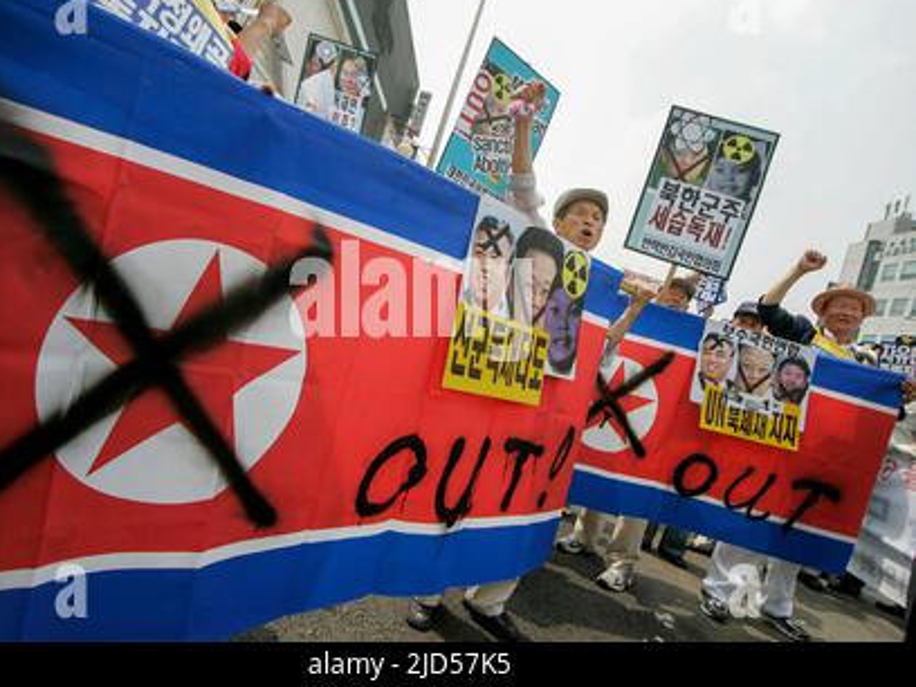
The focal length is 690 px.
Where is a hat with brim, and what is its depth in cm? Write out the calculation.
Pixel: (843, 295)
Edges: (813, 299), (872, 299)
Apparent span = 872 - 813 = 59 px
True span: about 30.8 cm
Depth = focal length * true span / apparent span = 690 * 30.8 / 59 = 360.2 cm
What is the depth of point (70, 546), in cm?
136.3
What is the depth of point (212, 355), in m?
1.48
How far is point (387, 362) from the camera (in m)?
1.84
